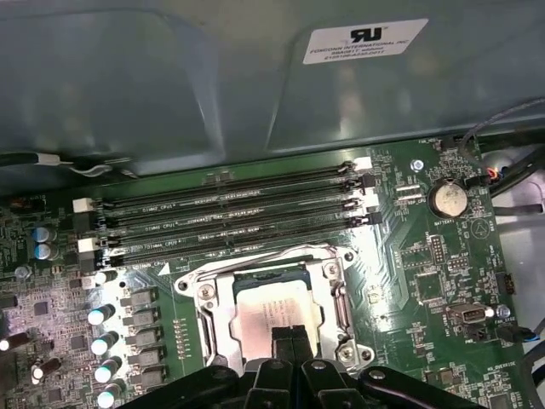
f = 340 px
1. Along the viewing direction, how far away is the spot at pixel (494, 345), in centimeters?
Depth: 19.8 centimeters.
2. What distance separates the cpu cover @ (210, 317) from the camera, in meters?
0.180 meters, roughly.
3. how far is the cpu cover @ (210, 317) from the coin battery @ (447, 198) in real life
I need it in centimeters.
Estimated: 15.1 centimeters.
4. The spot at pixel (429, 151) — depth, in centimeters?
Its depth is about 20.6 centimeters.
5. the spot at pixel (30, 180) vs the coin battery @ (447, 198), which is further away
Farther: the coin battery @ (447, 198)
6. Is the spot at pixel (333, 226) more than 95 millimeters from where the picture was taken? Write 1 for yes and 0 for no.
1
